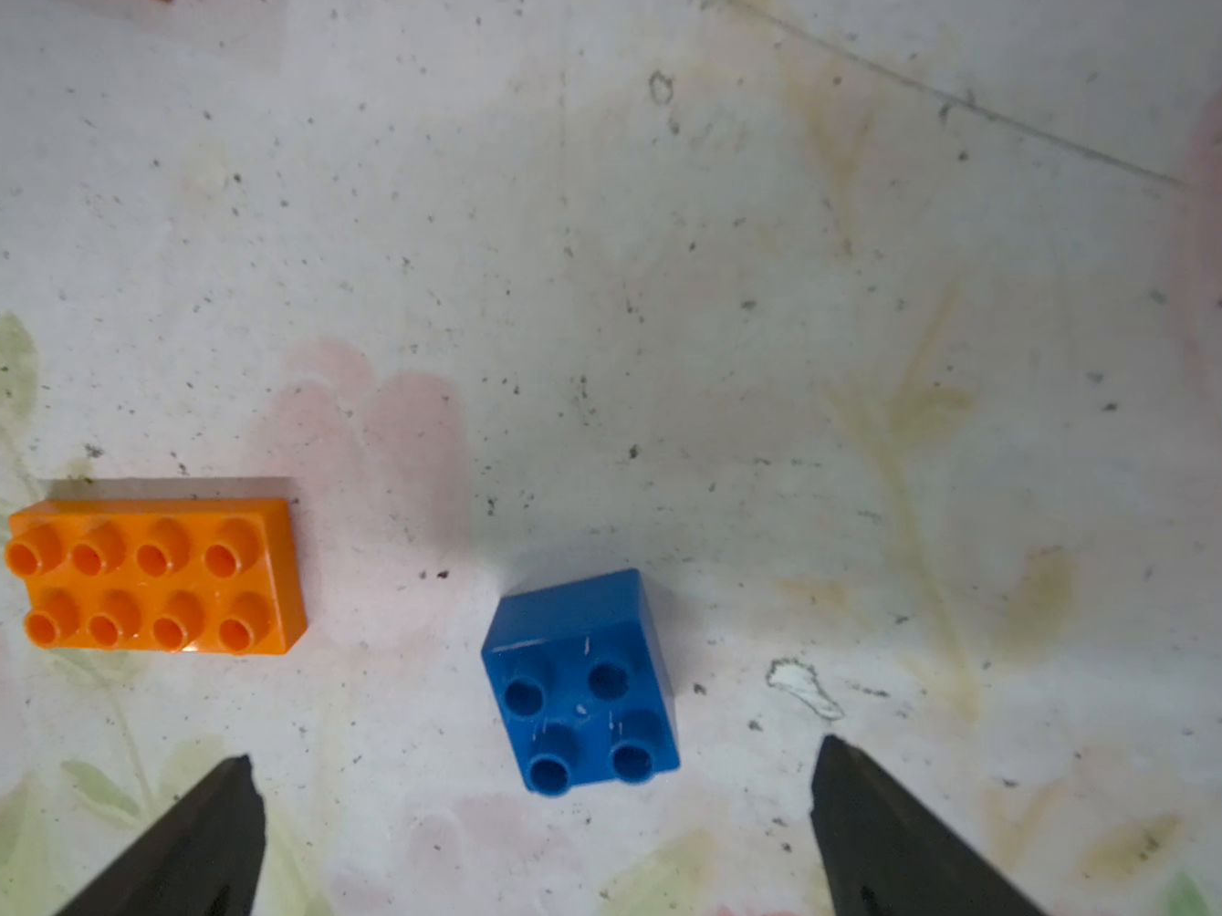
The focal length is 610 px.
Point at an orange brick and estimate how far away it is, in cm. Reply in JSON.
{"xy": [143, 573], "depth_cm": 13.1}
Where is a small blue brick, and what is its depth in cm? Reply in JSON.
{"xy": [569, 649], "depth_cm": 11.3}
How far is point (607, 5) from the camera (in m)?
0.106
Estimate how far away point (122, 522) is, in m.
0.135
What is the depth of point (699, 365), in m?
0.118
